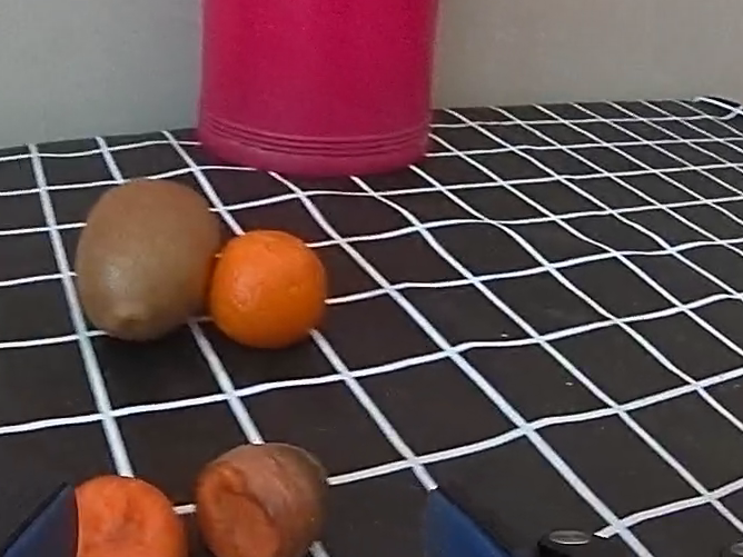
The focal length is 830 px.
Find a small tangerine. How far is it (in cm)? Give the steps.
Location: (267, 289)
Edges: (253, 348), (283, 231)
Apparent span = √((283 - 253)² + (348 - 231)²) = 121 px
Real span ≈ 3.9 cm
Depth = focal length · real span / apparent span = 830 · 3.9 / 121 = 26.8 cm
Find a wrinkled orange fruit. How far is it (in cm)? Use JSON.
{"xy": [128, 539], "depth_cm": 17.3}
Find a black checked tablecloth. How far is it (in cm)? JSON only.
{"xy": [643, 309], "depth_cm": 30.8}
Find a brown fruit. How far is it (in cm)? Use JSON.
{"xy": [261, 509], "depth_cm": 17.6}
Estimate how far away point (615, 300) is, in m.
0.312
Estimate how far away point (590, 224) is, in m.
0.379
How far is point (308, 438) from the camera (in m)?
0.236
